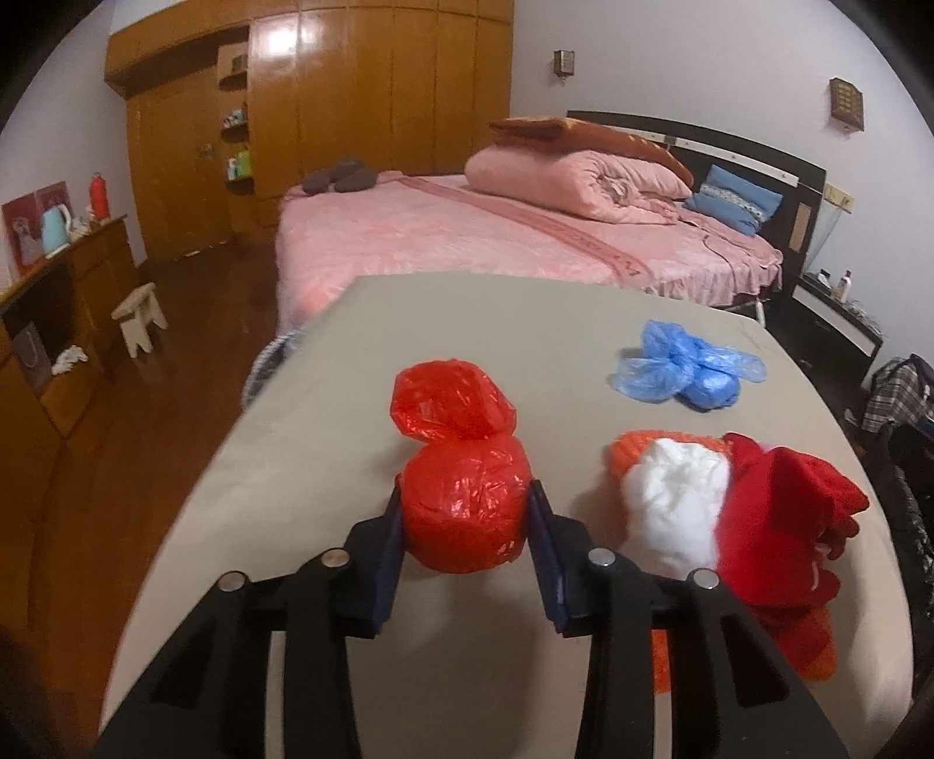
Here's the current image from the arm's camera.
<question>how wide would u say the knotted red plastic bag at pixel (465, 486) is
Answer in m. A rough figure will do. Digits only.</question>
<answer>0.04</answer>
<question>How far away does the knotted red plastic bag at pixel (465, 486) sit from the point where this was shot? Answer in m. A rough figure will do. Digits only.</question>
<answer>0.10</answer>
